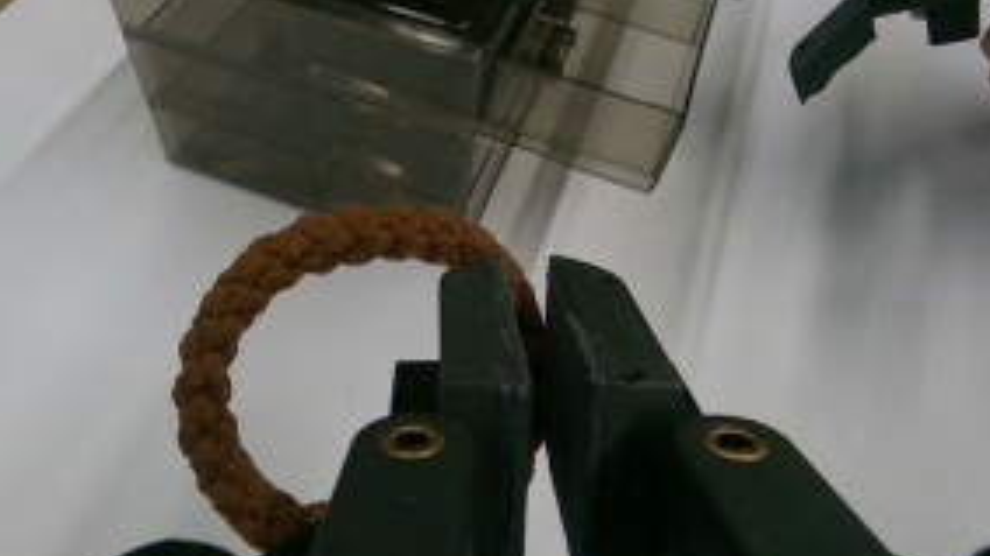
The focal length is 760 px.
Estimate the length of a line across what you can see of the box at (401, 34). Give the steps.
Physical size ≈ 20.2 cm
Edges: (127, 34), (704, 34)
Apparent size = 704 − 127 = 577 px
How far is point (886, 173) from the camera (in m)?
0.355
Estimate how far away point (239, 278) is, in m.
0.093
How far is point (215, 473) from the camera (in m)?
0.089
